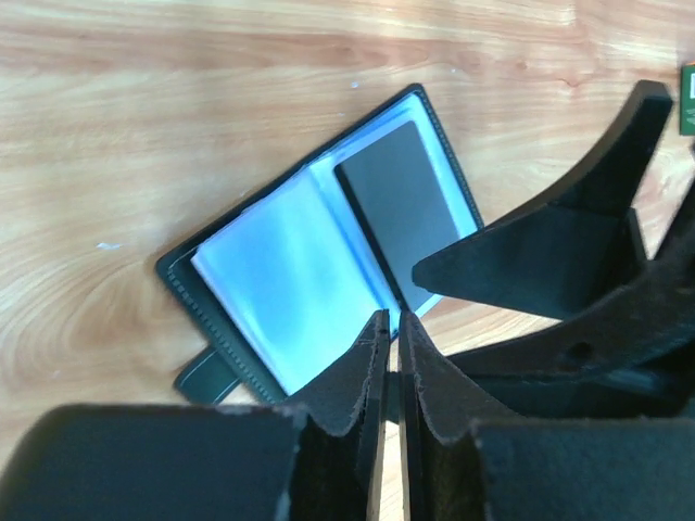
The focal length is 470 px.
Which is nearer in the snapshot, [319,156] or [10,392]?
[10,392]

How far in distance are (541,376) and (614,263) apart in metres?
0.089

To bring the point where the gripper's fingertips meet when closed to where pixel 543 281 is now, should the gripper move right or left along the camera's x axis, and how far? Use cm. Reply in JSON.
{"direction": "right", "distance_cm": 6.8}

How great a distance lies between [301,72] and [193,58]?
0.045 meters

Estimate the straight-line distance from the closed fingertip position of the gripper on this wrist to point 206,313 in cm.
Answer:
7.7

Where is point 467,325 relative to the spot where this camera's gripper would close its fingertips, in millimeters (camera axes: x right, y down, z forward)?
(59, 20, 132)

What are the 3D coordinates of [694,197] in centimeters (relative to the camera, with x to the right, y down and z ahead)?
(9.4, -1.7, 11.8)

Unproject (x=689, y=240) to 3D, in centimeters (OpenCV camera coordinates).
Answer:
(6.9, -0.4, 8.8)

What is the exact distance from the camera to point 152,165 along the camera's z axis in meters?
0.179

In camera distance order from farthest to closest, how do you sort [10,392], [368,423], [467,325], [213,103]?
[467,325], [213,103], [10,392], [368,423]

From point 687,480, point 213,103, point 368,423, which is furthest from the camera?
point 213,103

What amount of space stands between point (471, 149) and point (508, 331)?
12.3cm

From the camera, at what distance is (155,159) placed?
0.590ft

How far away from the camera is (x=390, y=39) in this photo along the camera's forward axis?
23.2cm

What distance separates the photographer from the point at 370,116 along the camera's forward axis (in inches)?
8.87

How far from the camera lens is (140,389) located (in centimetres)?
18.3

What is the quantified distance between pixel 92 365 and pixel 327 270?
3.70 inches

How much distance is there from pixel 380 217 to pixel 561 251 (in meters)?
0.084

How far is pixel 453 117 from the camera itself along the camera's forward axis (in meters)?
0.260

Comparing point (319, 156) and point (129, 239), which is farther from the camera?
point (319, 156)

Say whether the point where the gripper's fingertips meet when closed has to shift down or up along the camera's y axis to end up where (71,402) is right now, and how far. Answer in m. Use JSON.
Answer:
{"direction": "down", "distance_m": 0.030}

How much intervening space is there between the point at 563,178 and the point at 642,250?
1.57 inches

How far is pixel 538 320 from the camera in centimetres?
32.1

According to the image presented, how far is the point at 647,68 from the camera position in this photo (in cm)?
38.2

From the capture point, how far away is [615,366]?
9.6 cm

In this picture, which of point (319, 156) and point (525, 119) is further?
point (525, 119)

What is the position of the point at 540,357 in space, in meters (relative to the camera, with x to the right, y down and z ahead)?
(0.049, 0.025, 0.114)
